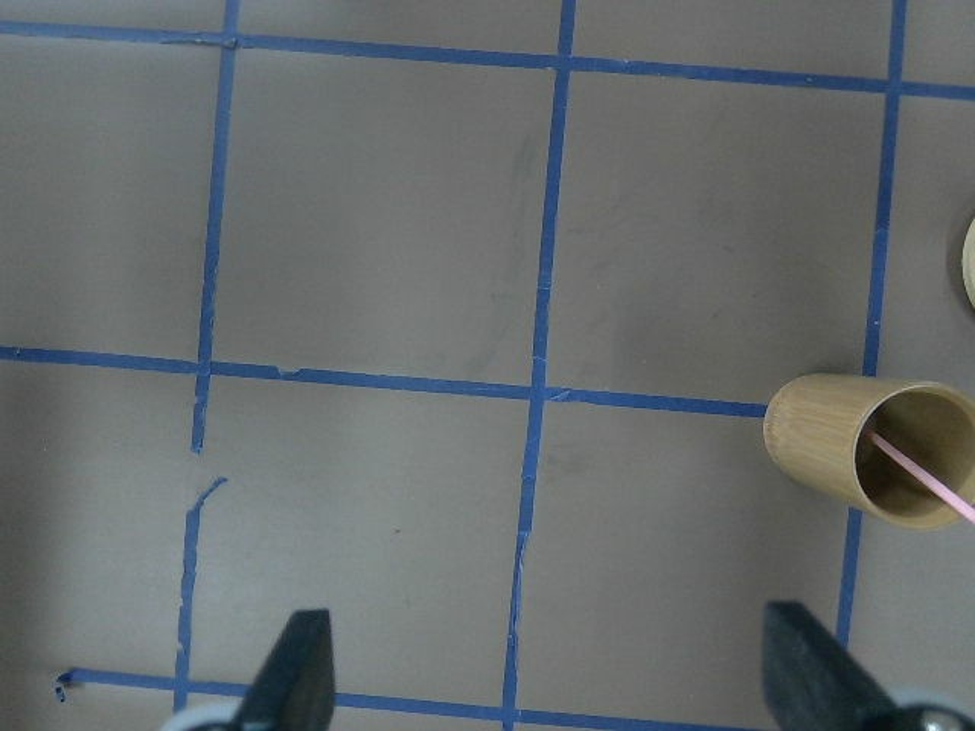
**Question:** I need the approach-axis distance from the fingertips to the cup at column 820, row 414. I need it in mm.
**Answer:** Something like 274 mm.

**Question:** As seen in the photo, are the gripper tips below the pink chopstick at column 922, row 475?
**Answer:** Yes.

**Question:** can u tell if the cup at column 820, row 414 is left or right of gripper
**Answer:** Going by the photo, right.

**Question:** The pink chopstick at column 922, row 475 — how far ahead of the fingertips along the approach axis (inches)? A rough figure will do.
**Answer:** Approx. 10 in.

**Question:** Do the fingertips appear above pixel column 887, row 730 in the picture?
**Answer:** Yes.

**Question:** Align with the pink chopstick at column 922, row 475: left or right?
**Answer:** Right, judging by the image.

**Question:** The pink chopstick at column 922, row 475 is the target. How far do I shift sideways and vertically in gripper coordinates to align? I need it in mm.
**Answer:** The gripper should go 235 mm right and 33 mm down.

